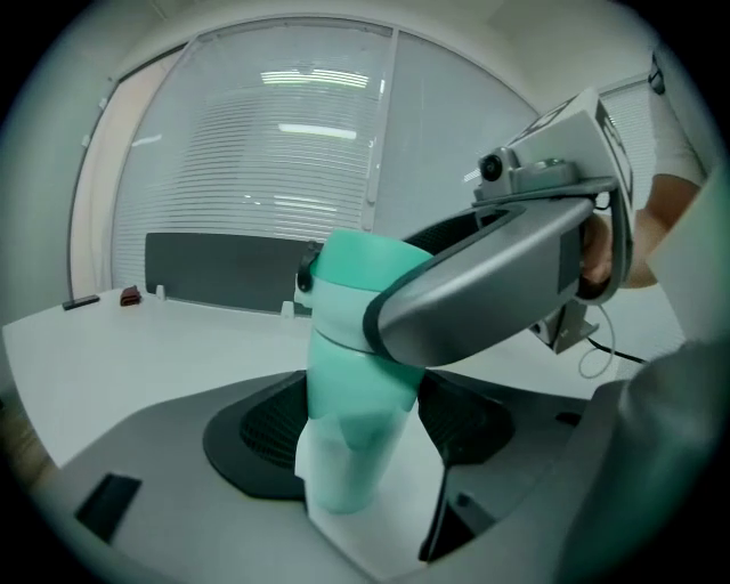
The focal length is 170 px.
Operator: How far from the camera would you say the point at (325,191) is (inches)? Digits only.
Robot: 21.0
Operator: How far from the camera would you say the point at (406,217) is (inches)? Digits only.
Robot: 23.8
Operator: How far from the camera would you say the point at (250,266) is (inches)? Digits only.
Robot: 19.8
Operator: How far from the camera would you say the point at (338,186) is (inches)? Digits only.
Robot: 21.2
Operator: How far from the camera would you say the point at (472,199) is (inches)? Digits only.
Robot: 25.0
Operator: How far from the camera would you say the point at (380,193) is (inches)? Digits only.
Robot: 22.5
